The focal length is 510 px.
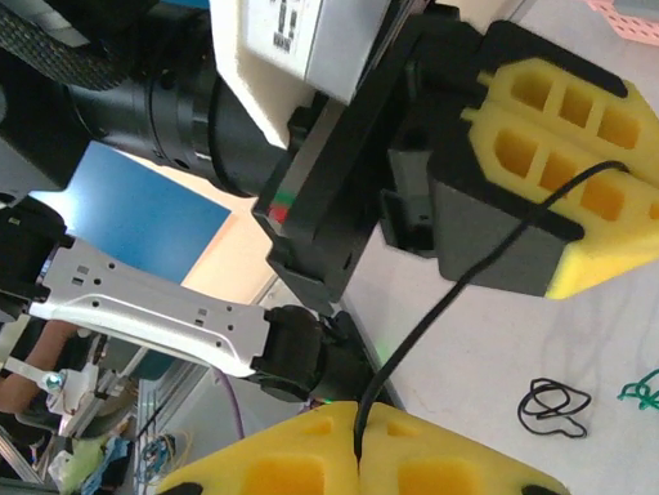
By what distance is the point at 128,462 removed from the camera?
316.1cm

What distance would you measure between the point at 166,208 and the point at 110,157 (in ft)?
0.342

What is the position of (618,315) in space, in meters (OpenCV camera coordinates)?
(0.224, 0.052, 0.380)

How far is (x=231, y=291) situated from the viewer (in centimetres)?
85.8

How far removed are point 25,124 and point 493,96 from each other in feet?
0.505

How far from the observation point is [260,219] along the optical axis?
124 mm

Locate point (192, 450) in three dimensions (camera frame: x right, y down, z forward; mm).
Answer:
(-223, 330, 833)

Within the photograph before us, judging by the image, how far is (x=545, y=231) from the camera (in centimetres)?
11.0

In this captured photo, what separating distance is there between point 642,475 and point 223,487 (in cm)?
36.2

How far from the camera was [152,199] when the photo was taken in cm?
74.1

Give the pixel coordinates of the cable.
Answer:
(429, 319)

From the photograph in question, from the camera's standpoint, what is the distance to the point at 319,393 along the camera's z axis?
1.753ft

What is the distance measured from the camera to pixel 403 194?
0.427 ft

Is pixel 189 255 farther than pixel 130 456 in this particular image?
No

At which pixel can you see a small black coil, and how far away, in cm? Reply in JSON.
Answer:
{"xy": [554, 406], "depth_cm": 39.1}

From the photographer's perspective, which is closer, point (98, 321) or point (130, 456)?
point (98, 321)

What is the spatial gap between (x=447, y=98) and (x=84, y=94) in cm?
12.5

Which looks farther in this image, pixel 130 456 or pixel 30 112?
pixel 130 456

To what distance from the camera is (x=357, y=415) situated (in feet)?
0.270
